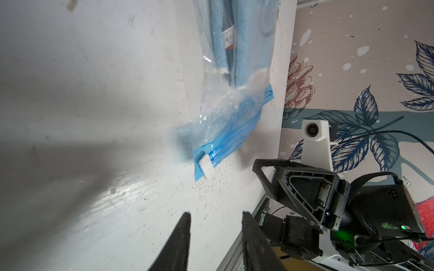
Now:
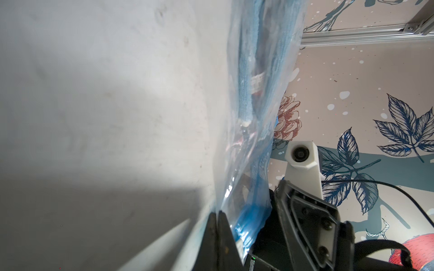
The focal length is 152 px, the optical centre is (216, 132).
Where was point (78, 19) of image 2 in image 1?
[96, 34]
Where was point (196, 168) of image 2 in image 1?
[177, 112]
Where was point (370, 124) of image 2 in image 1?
[393, 79]
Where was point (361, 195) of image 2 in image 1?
[379, 155]
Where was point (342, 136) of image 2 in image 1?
[359, 96]
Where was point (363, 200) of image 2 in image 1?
[381, 160]
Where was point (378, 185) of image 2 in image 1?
[399, 144]
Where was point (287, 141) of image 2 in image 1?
[300, 110]
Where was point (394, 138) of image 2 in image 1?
[421, 91]
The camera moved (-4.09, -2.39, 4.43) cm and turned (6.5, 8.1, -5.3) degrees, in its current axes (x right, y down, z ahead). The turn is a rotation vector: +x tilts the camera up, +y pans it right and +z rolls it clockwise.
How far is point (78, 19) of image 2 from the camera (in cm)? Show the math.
Same point in image 1: (96, 34)
Lens distortion: small, but non-square pixels can throw off triangulation
Depth ≈ 3.0 cm
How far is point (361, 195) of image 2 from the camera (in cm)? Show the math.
Same point in image 1: (379, 155)
Lens distortion: small
Without the rotation = (379, 155) rotated by (-6.5, -8.1, 5.3) degrees = (339, 182)
Disparity in x = 339 - 361 = -22 px
Pixels from centre = 339 - 216 = 123 px
Depth = (focal length · move right - pixels from centre · move ahead) / disparity = (152 · (-4.09) - 123 · 4.43) / (-22) = (-621.68 - 544.89) / (-22) = -1166.57 / (-22) = 53.0 cm
